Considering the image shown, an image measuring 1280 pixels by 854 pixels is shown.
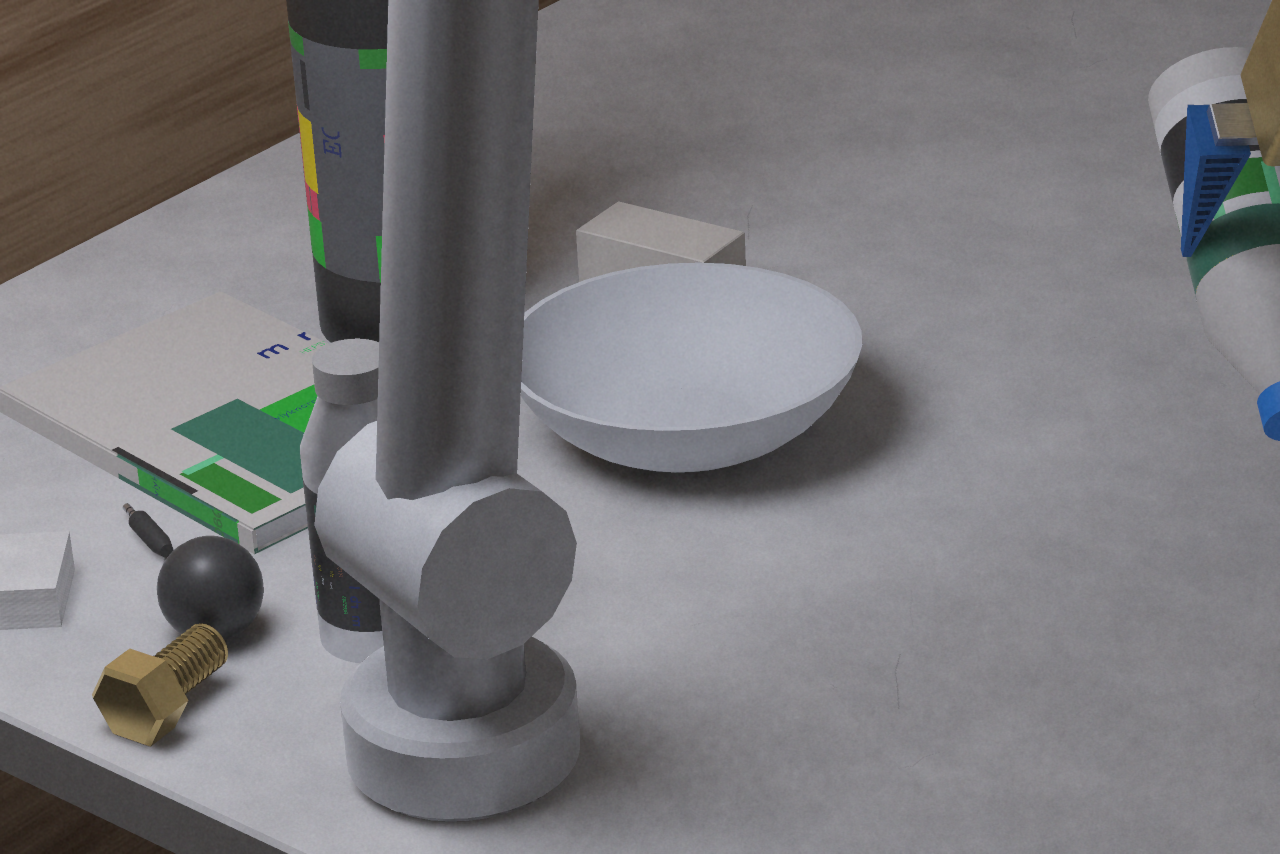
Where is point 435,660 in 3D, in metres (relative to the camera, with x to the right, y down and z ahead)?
(-0.075, 0.085, 1.291)

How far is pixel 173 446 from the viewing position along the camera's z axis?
5.060 ft

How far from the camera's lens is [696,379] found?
5.215 ft

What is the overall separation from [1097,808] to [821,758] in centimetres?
10.7

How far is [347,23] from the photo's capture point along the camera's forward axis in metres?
1.550

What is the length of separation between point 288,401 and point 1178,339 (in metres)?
0.405

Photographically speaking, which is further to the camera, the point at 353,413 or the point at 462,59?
the point at 353,413

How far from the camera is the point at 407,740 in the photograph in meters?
1.293

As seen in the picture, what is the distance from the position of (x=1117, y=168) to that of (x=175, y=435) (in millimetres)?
514

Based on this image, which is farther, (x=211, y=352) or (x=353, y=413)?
(x=211, y=352)

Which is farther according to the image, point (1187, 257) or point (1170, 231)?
point (1170, 231)

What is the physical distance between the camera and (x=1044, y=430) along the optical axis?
1543 millimetres

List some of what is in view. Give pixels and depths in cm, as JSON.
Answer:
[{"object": "ball", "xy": [210, 586], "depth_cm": 139.7}, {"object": "bolt", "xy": [157, 684], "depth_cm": 135.0}]

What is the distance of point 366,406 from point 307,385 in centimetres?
23.1

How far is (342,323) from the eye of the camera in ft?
5.358

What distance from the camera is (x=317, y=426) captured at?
53.80 inches

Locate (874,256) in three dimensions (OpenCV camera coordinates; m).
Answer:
(0.113, -0.082, 1.700)

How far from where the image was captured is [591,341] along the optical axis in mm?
1590
